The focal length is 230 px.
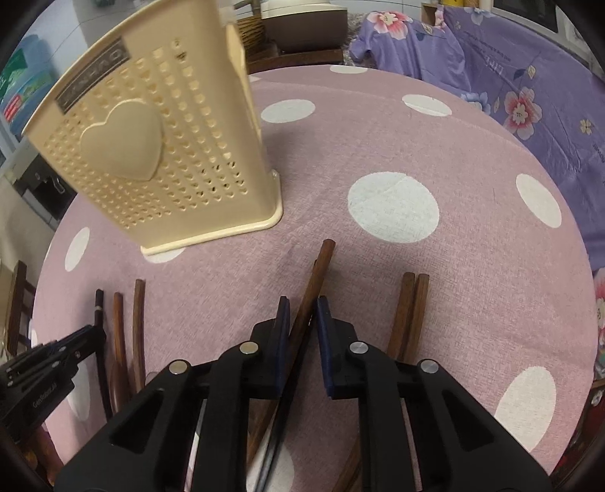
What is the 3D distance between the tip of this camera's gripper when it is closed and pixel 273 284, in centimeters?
2.5

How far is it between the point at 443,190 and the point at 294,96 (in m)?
0.239

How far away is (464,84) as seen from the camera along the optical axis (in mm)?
483

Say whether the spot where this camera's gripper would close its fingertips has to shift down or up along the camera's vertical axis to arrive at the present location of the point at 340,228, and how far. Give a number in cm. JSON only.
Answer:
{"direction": "up", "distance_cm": 4.7}

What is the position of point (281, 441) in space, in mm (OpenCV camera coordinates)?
(-11, 105, 90)

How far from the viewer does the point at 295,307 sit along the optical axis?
130 millimetres

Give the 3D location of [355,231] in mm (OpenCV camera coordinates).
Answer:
(35, -9, 151)

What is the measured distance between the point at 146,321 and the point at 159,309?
0.65 inches

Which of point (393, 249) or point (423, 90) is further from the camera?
point (423, 90)

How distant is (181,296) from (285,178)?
12.3 centimetres

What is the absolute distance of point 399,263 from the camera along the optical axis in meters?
0.135

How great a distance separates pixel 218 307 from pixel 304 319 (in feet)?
0.186

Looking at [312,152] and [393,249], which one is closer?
[393,249]

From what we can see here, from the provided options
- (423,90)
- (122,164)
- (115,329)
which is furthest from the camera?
(423,90)

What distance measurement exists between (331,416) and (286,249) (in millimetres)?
106

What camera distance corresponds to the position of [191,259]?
160 mm

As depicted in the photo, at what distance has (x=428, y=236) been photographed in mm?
140

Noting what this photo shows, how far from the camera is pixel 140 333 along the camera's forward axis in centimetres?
13.2

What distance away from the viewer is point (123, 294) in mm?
153

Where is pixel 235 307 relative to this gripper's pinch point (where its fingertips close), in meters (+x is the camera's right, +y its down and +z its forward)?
(-0.042, 0.002, 0.007)

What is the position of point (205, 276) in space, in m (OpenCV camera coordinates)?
(-0.068, 0.022, 0.151)

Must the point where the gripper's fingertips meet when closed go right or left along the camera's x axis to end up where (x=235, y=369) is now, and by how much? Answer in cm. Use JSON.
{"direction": "left", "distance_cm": 2.2}

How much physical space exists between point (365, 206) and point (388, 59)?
0.565m

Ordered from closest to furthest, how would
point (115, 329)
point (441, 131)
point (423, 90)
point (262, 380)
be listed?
point (262, 380)
point (115, 329)
point (441, 131)
point (423, 90)

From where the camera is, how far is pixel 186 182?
11.8 cm

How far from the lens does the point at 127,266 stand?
168 mm

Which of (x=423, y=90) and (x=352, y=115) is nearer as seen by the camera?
(x=352, y=115)
